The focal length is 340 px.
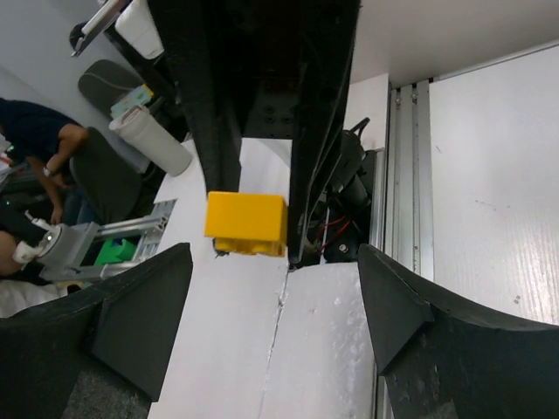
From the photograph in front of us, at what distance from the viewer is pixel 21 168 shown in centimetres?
221.4

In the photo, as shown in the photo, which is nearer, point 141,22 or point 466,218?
point 141,22

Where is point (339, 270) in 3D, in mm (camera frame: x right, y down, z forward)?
(74, 90, 489)

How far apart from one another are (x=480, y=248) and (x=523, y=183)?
0.101m

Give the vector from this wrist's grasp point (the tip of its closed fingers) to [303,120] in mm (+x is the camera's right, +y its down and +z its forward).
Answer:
(13, -57, 1)

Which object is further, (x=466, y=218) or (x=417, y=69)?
(x=417, y=69)

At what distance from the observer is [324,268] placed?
0.504 m

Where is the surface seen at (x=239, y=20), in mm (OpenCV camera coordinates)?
(-21, -81, 148)

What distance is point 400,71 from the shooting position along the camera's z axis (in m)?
0.656

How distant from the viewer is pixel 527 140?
0.450 meters

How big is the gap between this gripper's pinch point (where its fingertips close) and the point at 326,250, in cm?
37.7

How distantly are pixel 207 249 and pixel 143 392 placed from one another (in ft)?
1.930

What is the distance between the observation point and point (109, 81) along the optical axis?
250.3 centimetres

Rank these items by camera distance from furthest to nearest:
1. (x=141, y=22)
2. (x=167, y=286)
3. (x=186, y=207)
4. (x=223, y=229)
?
(x=186, y=207) > (x=141, y=22) > (x=223, y=229) > (x=167, y=286)

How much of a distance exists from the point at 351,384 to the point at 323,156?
0.333 metres

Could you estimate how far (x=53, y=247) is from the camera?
2.784 feet

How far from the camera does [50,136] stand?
1.553m

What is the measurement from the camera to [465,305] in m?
0.081

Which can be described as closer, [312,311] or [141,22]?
[141,22]

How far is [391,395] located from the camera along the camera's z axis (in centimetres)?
10.2

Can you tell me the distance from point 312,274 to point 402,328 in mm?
425

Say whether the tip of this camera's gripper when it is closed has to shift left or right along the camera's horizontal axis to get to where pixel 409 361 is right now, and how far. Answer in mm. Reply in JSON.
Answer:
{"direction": "right", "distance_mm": 37}

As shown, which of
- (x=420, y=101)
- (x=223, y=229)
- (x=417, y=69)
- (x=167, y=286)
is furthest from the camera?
(x=417, y=69)

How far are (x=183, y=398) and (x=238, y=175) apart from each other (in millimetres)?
477

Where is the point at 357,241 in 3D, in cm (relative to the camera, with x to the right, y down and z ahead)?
(10.2, 5.0, 49.8)

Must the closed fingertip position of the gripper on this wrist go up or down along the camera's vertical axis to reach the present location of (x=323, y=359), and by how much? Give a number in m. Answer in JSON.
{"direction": "down", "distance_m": 0.175}

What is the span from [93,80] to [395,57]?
2506mm
